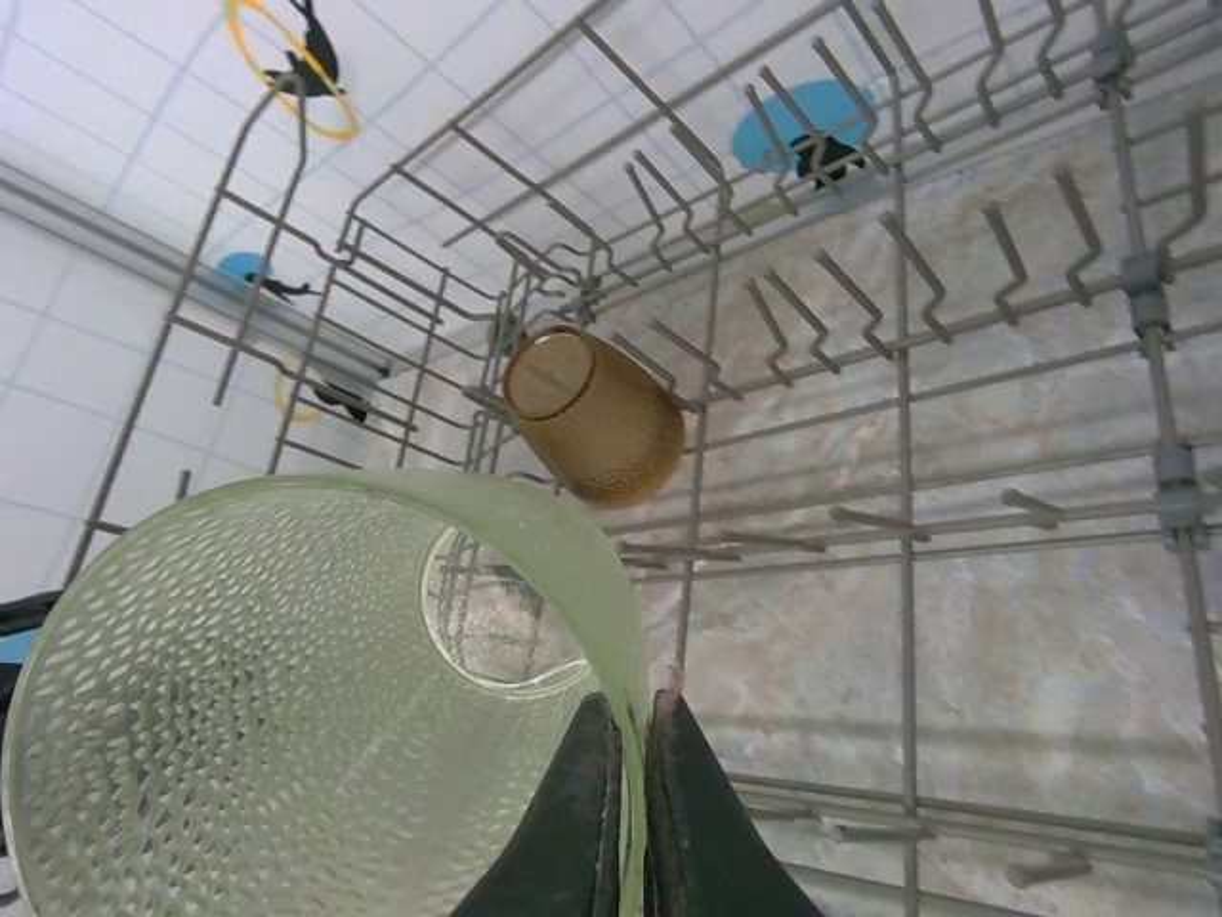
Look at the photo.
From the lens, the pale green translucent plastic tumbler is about 117 millimeters away.
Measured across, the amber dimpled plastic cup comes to 64 millimeters.
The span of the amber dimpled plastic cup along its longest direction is 97 millimeters.
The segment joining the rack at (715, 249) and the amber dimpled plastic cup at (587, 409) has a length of 202 millimeters.
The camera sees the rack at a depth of 479 millimeters.
